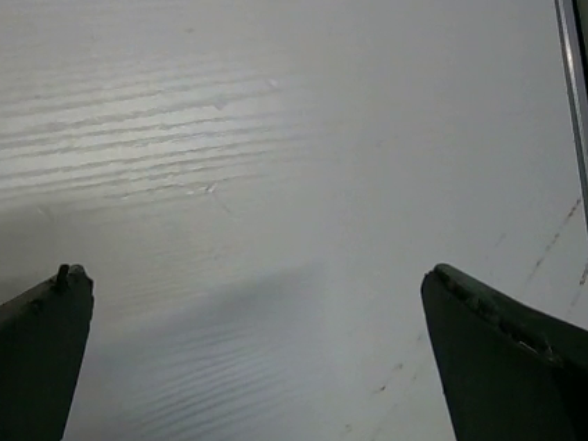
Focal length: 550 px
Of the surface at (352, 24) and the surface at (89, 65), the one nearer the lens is the surface at (89, 65).
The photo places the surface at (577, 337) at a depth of 9.5 centimetres.
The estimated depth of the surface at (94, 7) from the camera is 19.1 centimetres.
